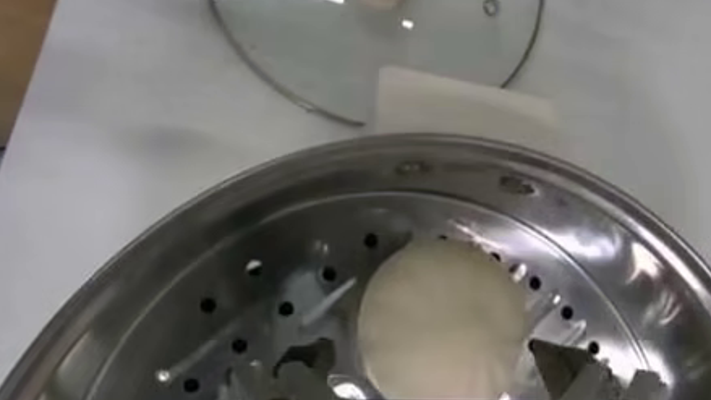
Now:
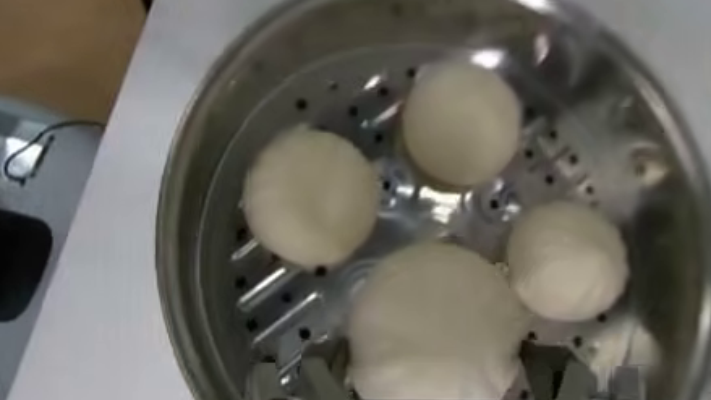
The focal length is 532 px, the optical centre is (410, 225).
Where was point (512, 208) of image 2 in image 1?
out of view
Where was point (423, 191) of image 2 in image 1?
out of view
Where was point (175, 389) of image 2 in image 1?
out of view
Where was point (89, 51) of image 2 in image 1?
[20, 48]
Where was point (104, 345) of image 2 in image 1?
out of view
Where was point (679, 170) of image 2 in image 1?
out of view
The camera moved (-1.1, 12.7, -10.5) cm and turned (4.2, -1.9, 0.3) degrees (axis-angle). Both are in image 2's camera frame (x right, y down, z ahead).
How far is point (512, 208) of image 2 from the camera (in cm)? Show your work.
Same point in image 1: out of view, so can't triangulate
Depth by eye ≈ 34.6 cm
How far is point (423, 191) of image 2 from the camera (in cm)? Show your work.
Same point in image 1: out of view, so can't triangulate
Depth by eye ≈ 33.8 cm
